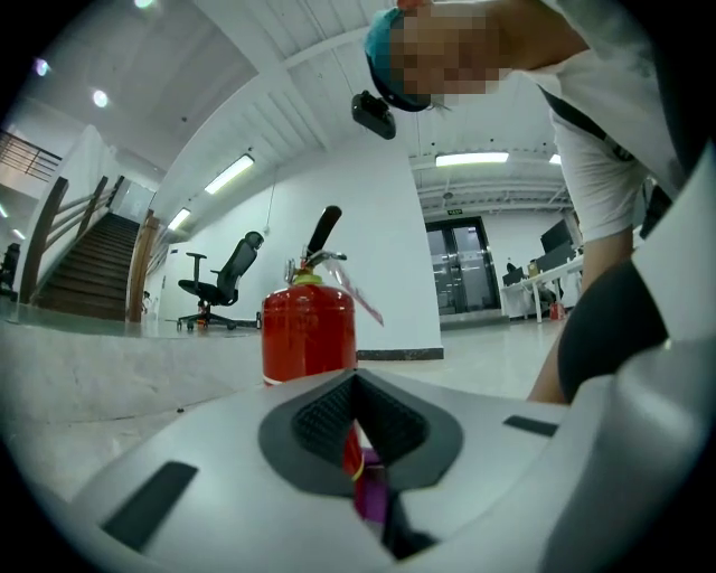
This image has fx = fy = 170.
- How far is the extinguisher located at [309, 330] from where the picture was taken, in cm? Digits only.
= 16.8
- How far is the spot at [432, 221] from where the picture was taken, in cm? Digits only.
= 393.9
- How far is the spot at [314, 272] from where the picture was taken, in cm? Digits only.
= 169.6
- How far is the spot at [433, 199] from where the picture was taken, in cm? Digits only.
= 338.0
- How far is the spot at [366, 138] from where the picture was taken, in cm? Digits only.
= 182.5
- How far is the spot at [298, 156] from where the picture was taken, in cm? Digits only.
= 220.7
